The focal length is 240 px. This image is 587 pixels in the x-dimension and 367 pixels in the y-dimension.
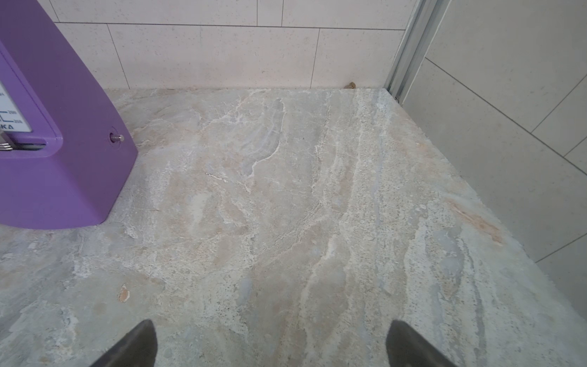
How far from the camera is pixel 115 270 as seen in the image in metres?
0.171

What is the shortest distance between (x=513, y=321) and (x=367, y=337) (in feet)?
0.376

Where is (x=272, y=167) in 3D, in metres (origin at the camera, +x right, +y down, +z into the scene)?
(-0.026, -0.016, 0.272)

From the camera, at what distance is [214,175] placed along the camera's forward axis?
25.3 cm

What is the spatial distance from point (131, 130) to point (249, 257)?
8.99 inches

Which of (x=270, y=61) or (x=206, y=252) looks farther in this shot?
(x=270, y=61)

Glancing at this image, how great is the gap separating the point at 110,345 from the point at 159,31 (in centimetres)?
36.0

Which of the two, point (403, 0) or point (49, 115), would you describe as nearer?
point (49, 115)

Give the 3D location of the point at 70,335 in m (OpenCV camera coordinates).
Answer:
(-0.148, 0.094, 0.139)

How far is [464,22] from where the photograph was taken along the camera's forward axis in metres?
0.341

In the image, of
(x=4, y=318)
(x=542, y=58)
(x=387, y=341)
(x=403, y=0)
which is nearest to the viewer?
(x=387, y=341)

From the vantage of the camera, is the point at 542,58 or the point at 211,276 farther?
the point at 542,58

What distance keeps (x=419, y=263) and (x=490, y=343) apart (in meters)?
0.062

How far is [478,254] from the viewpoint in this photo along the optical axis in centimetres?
22.5

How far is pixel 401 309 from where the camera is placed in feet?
0.598

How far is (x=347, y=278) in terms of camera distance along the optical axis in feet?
0.634

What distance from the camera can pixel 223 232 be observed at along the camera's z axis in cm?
20.6

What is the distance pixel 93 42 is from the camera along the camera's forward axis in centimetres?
31.0

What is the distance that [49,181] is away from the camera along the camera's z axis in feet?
0.524

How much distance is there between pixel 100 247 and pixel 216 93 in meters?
0.269

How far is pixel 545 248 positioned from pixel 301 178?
24.6cm

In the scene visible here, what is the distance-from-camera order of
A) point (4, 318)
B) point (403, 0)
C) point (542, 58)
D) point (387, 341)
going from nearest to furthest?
point (387, 341)
point (4, 318)
point (542, 58)
point (403, 0)

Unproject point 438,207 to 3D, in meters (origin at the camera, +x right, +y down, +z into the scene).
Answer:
(0.147, 0.024, 0.259)
